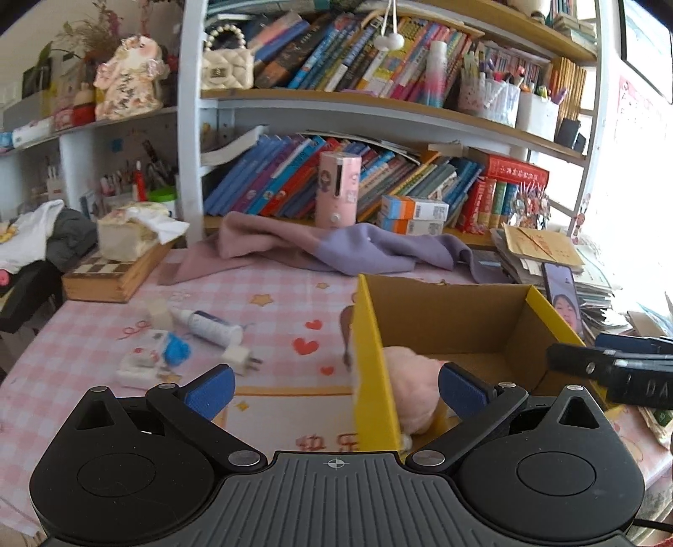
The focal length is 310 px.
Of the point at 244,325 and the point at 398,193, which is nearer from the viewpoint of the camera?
the point at 244,325

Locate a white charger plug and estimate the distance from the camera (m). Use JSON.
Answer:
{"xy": [240, 358], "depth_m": 0.348}

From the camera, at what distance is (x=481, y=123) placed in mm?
546

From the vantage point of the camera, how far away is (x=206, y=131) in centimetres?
65.7

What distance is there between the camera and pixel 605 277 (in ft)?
1.717

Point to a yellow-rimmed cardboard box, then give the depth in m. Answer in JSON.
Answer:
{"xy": [372, 349], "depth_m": 0.258}

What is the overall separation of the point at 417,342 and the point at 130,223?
484mm

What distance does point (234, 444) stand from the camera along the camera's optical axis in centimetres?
6.5

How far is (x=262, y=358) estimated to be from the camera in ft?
1.265

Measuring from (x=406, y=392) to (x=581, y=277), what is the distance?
0.520m

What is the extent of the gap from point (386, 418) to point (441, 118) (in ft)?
2.199

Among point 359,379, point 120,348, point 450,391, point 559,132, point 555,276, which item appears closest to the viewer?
point 450,391

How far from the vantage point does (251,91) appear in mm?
505

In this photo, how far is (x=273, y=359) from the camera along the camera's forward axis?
385 millimetres

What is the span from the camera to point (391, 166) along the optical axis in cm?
66.8

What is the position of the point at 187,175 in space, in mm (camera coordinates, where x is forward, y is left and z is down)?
(554, 304, -232)

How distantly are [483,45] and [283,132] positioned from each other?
56.9cm

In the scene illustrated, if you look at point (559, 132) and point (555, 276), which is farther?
point (559, 132)

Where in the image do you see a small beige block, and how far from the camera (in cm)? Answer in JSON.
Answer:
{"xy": [158, 312], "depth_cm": 37.8}

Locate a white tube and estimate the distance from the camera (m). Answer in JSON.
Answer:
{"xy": [208, 326], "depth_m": 0.383}

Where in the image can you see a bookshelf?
(337,110)

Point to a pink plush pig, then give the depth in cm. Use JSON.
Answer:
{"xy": [410, 385], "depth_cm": 26.9}

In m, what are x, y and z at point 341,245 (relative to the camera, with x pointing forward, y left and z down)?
(0.560, -0.005, -0.081)
